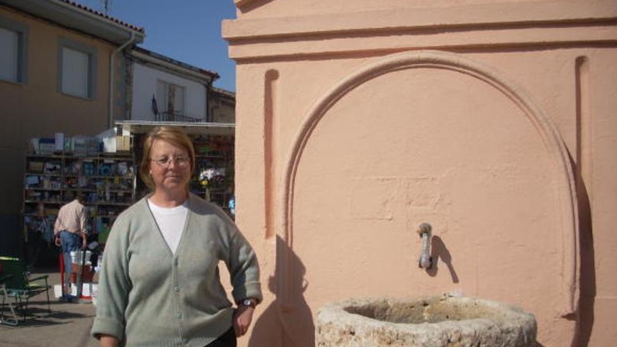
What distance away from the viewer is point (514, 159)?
350cm

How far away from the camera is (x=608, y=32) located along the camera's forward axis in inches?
136

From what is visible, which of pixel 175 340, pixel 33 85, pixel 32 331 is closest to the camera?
pixel 175 340

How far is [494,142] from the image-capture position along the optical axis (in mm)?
3525

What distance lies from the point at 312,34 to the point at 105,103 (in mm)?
13071

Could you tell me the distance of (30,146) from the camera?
498 inches

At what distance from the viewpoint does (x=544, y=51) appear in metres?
3.53

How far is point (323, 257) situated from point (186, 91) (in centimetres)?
1624

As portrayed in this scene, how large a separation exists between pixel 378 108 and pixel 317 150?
0.46m

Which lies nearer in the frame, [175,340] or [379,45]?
[175,340]

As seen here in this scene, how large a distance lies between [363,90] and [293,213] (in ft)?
2.88

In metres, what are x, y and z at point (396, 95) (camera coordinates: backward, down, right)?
(-3.63, -0.47, 0.54)

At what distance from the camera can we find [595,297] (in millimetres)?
3447

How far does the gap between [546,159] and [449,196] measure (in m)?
0.59

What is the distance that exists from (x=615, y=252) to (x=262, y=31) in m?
2.48

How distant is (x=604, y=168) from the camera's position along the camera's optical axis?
11.3 ft

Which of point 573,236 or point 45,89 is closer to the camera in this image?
point 573,236

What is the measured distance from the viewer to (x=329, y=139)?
3686 mm

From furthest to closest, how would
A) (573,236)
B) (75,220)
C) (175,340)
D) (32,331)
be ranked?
1. (75,220)
2. (32,331)
3. (573,236)
4. (175,340)

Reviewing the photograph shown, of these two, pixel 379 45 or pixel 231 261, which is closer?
pixel 231 261

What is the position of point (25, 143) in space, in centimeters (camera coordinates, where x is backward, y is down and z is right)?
(-1352, -69, -651)

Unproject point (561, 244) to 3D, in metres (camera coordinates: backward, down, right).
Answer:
(-3.42, 0.40, 1.44)

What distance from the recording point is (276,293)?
364 cm
